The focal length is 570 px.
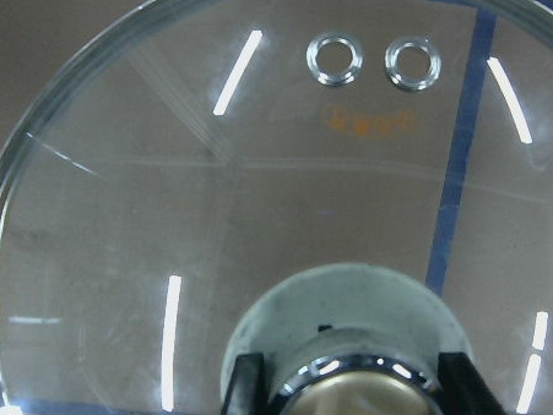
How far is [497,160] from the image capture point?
27.4 centimetres

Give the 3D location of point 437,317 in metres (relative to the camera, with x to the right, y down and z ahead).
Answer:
(0.045, 0.031, 0.158)

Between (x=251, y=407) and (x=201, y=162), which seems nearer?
(x=251, y=407)

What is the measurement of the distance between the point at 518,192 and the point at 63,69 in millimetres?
213

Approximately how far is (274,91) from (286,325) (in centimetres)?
13.0

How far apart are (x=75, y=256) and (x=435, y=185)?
0.172 metres

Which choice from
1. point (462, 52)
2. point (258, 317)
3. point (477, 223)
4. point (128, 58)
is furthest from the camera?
point (477, 223)

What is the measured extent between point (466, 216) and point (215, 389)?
15.2 cm

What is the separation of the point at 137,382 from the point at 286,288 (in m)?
0.143

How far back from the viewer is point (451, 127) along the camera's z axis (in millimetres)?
272

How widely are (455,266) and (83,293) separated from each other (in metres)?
0.182

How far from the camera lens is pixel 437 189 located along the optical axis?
0.284 metres

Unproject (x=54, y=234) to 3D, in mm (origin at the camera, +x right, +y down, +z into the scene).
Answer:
(-91, 11, 242)

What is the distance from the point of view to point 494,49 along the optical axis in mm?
248

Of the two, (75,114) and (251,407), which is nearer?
(251,407)

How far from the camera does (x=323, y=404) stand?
133 mm

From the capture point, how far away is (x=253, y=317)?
164mm

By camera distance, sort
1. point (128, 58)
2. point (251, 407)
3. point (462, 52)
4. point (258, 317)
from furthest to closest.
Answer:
point (462, 52) → point (128, 58) → point (258, 317) → point (251, 407)

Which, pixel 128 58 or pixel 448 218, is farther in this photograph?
pixel 448 218

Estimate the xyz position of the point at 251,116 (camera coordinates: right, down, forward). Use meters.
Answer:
(-0.011, -0.042, 0.261)

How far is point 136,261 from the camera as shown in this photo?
27.0 cm

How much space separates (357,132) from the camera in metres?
0.272

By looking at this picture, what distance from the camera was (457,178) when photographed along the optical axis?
282mm
